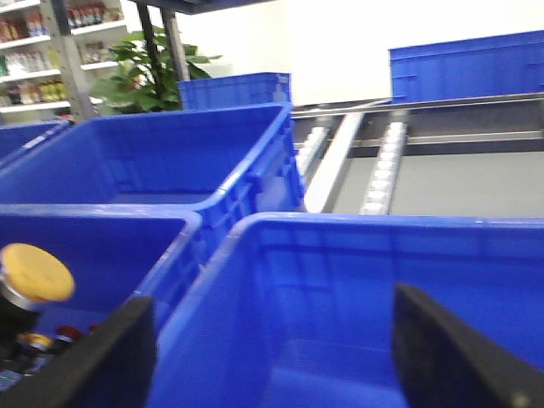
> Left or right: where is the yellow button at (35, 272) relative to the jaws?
Left, as far as I can tell.
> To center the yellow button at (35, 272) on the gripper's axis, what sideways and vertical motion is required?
You'd move 13.2 cm to the left and 5.9 cm down.
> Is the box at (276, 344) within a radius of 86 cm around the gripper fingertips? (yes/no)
Yes.
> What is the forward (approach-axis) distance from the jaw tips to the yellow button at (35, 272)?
Close to 13.4 cm.
